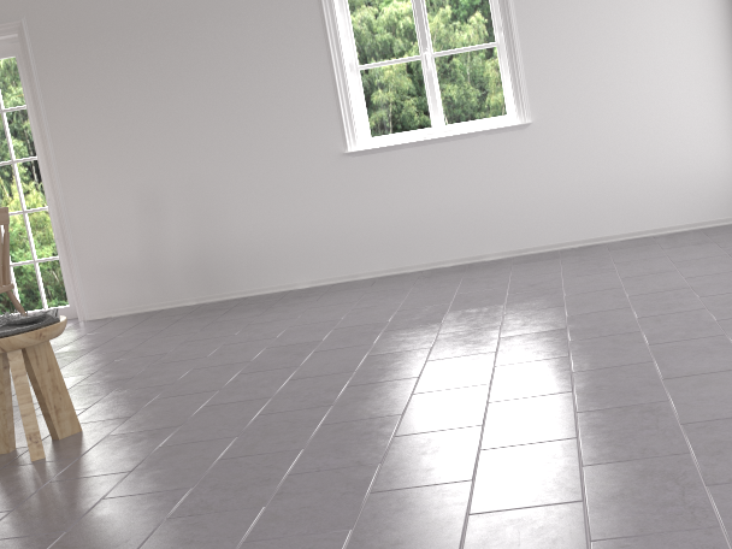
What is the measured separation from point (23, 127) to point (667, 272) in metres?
4.63

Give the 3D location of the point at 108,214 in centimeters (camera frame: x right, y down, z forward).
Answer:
(-175, -41, 743)

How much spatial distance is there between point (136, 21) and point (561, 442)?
16.5 feet

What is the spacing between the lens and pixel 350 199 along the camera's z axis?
714 centimetres

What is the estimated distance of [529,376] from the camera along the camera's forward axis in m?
3.99

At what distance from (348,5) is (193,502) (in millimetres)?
4609

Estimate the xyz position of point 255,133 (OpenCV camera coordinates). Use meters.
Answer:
(-0.73, -0.94, 7.17)

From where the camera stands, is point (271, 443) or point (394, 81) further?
point (394, 81)

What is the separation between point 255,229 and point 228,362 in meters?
2.16

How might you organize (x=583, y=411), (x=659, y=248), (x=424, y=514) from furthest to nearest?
(x=659, y=248) → (x=583, y=411) → (x=424, y=514)

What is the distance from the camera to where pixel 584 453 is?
9.99 feet

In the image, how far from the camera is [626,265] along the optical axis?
5.94 m

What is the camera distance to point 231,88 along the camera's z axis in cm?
715

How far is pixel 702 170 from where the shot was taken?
6.73 m

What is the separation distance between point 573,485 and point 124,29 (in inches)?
211

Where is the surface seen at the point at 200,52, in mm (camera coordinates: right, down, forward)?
(-1093, -1473, 7139)

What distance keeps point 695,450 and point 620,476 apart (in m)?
0.25

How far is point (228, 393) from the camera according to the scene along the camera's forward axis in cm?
462

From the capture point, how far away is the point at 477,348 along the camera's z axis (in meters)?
4.59

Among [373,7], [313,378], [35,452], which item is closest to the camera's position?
[35,452]

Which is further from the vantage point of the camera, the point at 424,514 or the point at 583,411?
the point at 583,411

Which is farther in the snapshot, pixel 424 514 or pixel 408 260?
pixel 408 260

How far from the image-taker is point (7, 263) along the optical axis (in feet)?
20.7
